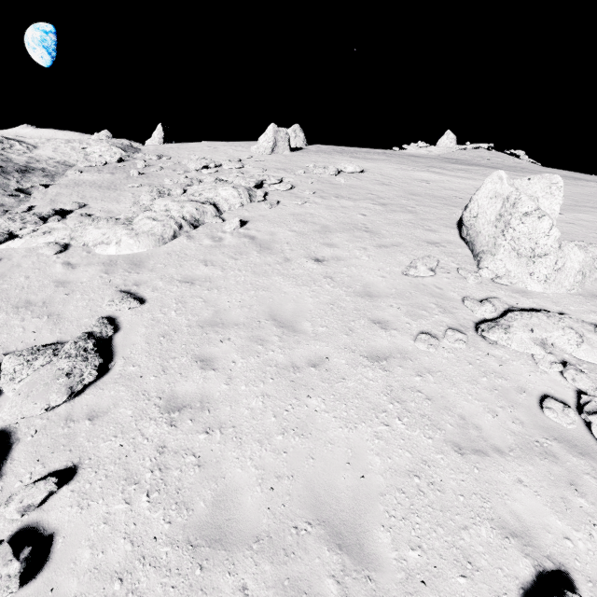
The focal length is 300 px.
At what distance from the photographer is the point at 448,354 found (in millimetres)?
6480

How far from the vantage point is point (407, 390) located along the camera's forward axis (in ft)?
19.0

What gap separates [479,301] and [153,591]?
859 centimetres

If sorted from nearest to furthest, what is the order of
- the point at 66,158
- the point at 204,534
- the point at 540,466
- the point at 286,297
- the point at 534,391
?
1. the point at 204,534
2. the point at 540,466
3. the point at 534,391
4. the point at 286,297
5. the point at 66,158

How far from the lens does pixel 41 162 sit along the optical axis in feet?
65.5

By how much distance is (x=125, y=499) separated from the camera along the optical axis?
4.40 m

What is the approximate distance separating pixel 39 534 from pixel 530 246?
37.6ft

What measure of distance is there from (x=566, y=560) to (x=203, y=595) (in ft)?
15.1

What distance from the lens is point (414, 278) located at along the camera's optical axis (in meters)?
8.84

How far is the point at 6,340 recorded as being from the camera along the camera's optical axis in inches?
273

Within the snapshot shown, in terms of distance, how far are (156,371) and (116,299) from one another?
9.51 ft

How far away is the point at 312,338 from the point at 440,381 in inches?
110

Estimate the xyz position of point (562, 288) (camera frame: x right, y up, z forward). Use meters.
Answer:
(7.20, 0.27, 8.16)

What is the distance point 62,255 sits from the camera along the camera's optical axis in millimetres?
10148

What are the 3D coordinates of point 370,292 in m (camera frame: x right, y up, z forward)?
(2.01, 0.17, 8.30)

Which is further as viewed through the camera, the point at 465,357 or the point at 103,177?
the point at 103,177

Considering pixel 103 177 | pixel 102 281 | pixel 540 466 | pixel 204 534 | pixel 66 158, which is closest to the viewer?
pixel 204 534

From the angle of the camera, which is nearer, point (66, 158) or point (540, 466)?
point (540, 466)

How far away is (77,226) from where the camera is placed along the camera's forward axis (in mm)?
11672

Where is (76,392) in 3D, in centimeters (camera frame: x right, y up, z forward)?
(-424, -179, 571)

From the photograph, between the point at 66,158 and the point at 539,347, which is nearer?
the point at 539,347

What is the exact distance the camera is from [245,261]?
31.9 ft

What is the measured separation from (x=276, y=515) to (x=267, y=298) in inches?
197
